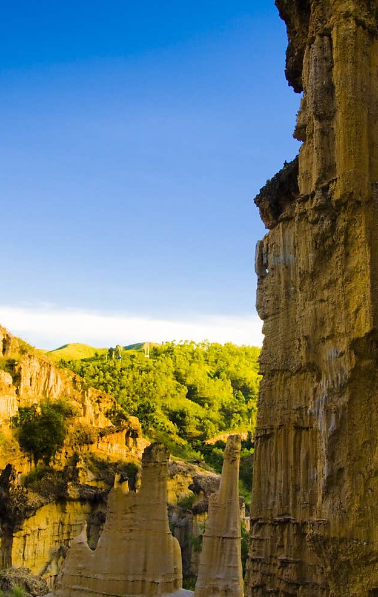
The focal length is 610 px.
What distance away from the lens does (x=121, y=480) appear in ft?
75.1

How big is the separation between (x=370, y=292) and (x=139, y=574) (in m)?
17.7

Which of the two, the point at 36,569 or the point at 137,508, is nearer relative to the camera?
the point at 137,508

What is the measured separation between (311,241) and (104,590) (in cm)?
1768

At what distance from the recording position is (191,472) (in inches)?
1429

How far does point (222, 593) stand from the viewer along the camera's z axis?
819 inches

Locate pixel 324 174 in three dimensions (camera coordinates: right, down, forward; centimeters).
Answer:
(180, -166, 811)

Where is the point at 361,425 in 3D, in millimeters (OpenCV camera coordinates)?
(1997, 1476, 7087)

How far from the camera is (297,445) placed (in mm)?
12350

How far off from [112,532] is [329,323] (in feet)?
55.8

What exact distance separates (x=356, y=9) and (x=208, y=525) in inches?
725

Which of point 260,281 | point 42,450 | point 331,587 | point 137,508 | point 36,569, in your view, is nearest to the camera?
point 331,587

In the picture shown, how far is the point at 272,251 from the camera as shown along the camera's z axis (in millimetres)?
14565

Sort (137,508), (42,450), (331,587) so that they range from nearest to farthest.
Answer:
(331,587), (137,508), (42,450)

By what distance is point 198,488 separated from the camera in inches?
1334

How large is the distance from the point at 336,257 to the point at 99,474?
30.3 metres

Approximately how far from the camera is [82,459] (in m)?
35.4

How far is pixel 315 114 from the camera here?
8.31m

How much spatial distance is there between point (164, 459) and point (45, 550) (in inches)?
502

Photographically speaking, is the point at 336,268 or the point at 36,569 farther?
the point at 36,569

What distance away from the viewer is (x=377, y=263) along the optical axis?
729cm

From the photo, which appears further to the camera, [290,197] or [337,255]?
[290,197]

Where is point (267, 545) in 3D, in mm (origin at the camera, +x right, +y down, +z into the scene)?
(1556, 4896, 12203)
